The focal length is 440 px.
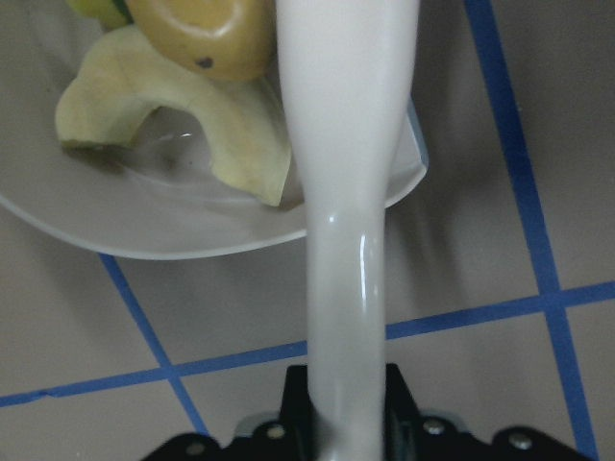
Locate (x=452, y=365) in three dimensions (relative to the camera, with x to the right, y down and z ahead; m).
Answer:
(0.077, 0.077, 0.246)

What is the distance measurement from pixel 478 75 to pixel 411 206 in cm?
6.6

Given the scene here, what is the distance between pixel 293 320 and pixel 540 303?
0.132 metres

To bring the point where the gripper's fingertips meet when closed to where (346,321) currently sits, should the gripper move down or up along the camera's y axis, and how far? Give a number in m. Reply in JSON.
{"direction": "up", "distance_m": 0.034}

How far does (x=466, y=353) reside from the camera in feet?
0.793

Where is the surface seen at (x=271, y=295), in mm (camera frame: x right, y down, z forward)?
(-24, 39, 258)

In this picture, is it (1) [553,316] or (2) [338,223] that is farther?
(1) [553,316]

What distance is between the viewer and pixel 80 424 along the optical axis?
343mm

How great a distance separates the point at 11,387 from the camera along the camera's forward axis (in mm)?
348

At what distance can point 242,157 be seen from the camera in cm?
17.1

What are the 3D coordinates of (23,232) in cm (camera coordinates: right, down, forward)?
(-18.7, 0.4, 28.5)

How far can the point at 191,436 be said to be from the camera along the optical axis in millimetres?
106

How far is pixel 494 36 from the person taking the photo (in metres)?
0.184

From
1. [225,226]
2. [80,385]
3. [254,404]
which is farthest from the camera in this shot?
[80,385]

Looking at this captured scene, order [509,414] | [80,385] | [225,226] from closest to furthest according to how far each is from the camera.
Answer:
1. [225,226]
2. [509,414]
3. [80,385]

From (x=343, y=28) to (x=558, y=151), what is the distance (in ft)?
0.425

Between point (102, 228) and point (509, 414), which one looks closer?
point (102, 228)

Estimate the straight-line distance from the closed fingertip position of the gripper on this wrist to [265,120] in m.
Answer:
0.103

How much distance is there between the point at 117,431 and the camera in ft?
1.100

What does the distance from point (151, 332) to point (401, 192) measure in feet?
0.638

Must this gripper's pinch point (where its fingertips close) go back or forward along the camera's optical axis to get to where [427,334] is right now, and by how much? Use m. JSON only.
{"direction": "forward", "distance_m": 0.084}

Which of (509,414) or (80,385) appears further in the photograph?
(80,385)

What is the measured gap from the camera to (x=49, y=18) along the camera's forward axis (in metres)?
0.213

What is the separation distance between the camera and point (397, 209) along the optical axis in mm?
221

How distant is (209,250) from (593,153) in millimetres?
171

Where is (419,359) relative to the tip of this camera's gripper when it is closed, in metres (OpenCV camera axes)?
(0.049, 0.015, 0.091)
